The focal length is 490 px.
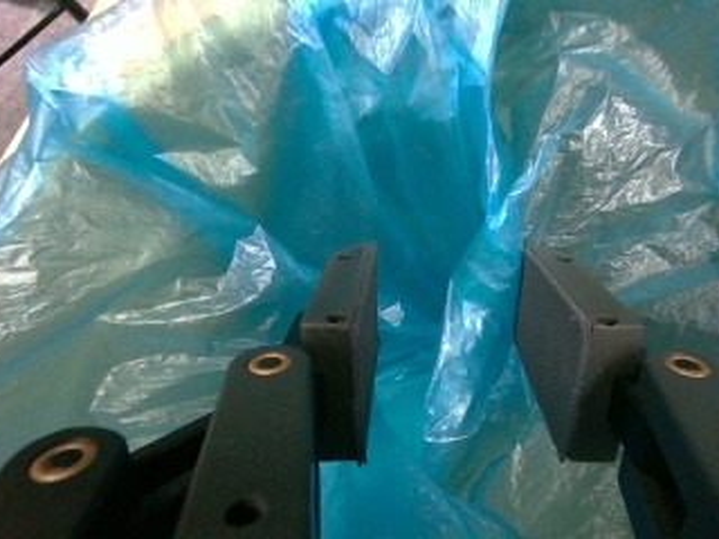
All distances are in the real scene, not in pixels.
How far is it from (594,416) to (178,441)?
0.200 feet

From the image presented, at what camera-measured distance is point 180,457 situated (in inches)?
2.70

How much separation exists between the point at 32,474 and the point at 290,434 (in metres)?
0.028

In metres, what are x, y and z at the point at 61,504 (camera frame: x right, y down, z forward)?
(-0.030, 0.024, 0.052)

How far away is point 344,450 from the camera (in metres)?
0.078

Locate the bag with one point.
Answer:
(479, 315)

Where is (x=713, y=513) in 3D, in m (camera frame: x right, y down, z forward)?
(0.035, 0.024, 0.044)

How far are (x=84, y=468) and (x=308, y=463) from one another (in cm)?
2.5

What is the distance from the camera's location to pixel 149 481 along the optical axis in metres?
0.066

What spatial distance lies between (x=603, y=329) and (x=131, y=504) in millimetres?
67

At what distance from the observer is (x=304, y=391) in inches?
2.57

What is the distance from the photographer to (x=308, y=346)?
7.5cm

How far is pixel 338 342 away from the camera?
7.4 centimetres

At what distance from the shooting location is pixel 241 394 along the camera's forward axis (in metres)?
0.065

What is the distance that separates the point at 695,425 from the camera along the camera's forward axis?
0.053 m
